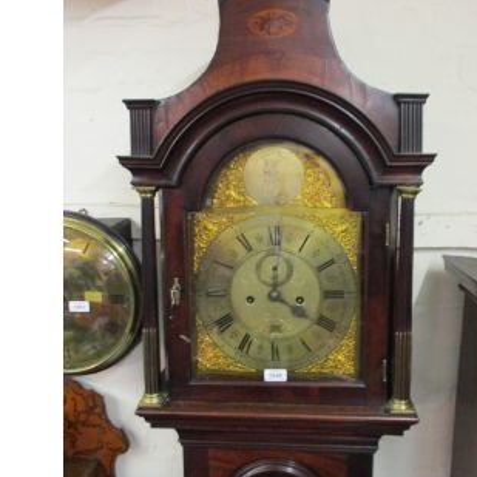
- What's the minimum gripper opening that fits around the clock glass at (277, 269)?
A. 18 in B. 11 in
- B
- Give me the range from the camera to the brass dial.
A. 64 in B. 123 in C. 34 in
- C
- The pilaster column at (403, 300) and the round wall clock at (98, 295): which of them is farther from the lens?
A. the round wall clock B. the pilaster column
- A
- Could you tell me the width of the brass dial?
A. 3 in B. 6 in C. 11 in D. 2 in
- C
- Compare the depth of the inlaid oval medallion and the brass bezel; which is closer to the camera?
A. the brass bezel B. the inlaid oval medallion
- B
- distance from the pilaster column at (403, 300) to the inlaid oval medallion at (272, 23)?
A. 13 in B. 20 in
- B
- What would a ruler say the inlaid oval medallion is, lengthwise?
A. 2 in B. 3 in
- B
